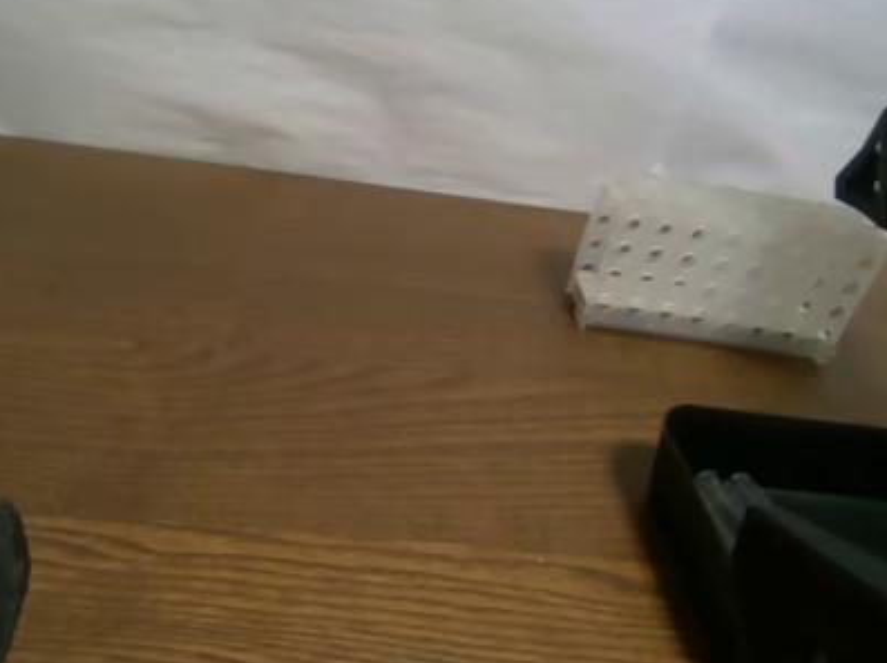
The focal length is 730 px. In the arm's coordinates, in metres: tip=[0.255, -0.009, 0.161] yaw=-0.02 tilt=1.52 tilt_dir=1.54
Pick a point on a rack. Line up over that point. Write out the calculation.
Rack: pixel (720, 268)
Where the gripper would land: below the picture
Gap right in the picture ≈ 0.238 m
Gap up in the picture ≈ 0.355 m
Picture right, in the arm's axes = (cos(yaw), sin(yaw)) = (cos(-0.02), sin(-0.02)) = (1.000, -0.020)
Picture up, in the arm's axes = (-sin(yaw), cos(yaw)) = (0.020, 1.000)
Move = gap right × picture right + gap up × picture up = 0.238 × (1.000, -0.020) + 0.355 × (0.020, 1.000) = (0.245, 0.350) m
Goal = tip + move = (0.255, -0.009) + (0.245, 0.350) = (0.500, 0.341) m
Distance to move = √(0.245² + 0.350²) = 0.427 m
Lined up already (within 0.02 m)? 0.427 ≥ 0.02, so no
